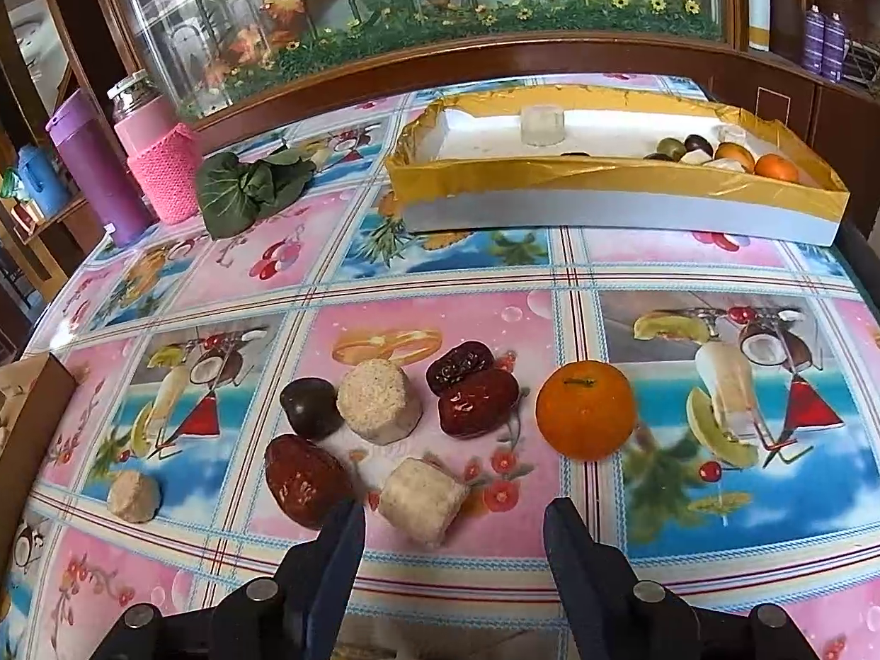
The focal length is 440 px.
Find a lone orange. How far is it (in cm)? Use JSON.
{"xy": [586, 408], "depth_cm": 13.7}
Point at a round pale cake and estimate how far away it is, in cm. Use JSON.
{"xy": [381, 400], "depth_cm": 16.0}
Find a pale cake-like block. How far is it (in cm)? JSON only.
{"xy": [420, 501], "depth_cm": 13.3}
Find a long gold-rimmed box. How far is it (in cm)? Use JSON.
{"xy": [600, 195], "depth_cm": 21.0}
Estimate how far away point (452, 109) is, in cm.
33.4
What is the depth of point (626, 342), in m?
0.180
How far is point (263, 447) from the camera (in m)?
0.184
